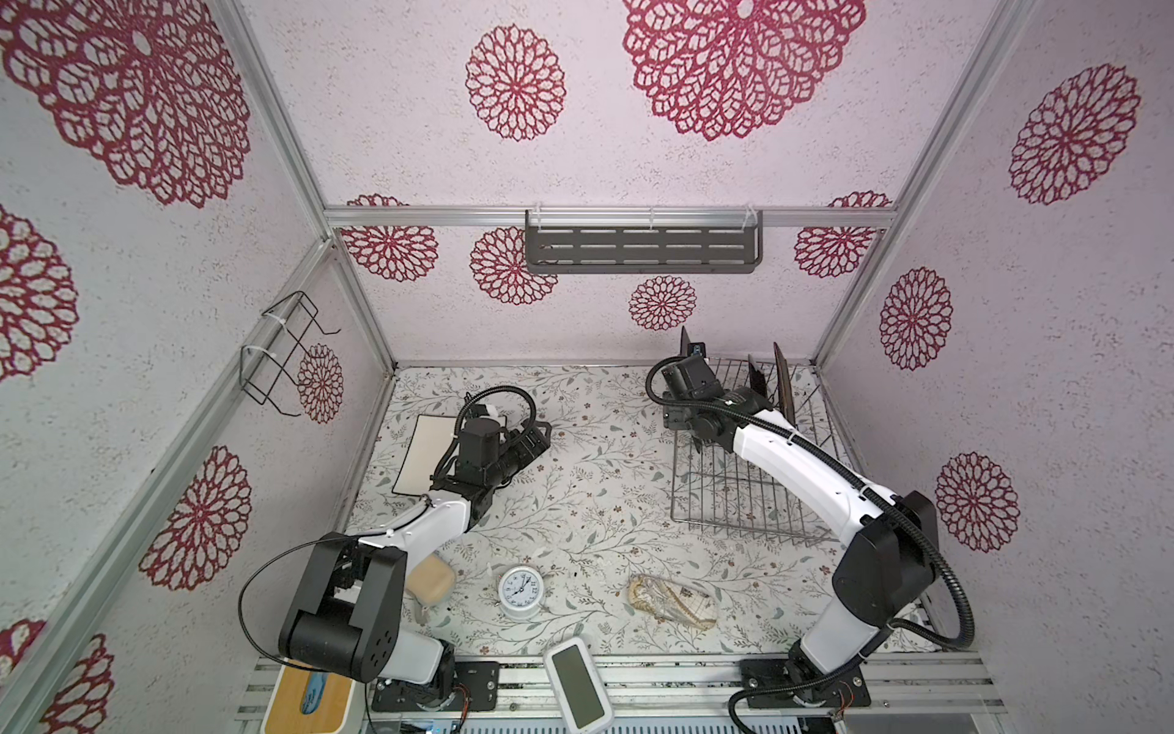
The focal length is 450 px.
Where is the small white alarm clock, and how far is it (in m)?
(521, 591), 0.819 m
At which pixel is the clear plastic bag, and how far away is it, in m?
(668, 600), 0.817 m
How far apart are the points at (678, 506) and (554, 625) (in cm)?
35.0
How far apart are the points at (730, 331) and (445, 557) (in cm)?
89.3
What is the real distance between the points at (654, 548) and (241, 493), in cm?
73.8
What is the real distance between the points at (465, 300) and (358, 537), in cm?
75.3
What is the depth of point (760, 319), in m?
1.18
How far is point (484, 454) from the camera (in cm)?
70.8
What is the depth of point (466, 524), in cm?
64.9
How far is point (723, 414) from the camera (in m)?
0.59
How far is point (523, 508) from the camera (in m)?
0.97
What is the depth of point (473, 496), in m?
0.66
